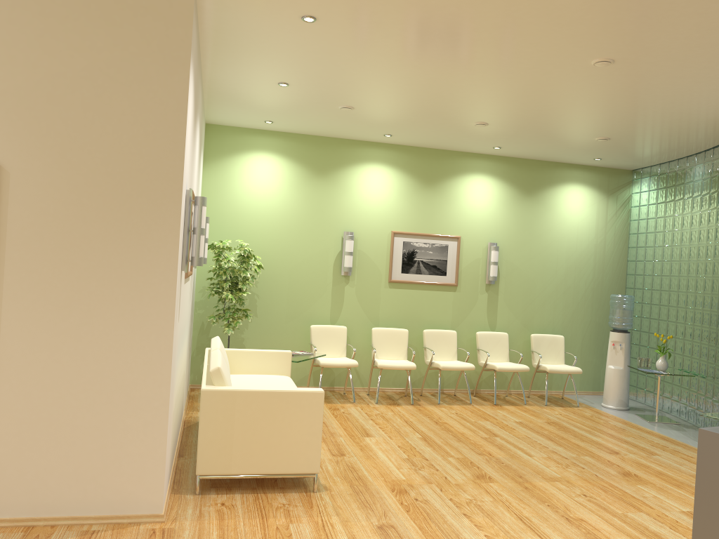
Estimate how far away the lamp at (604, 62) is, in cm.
480.6
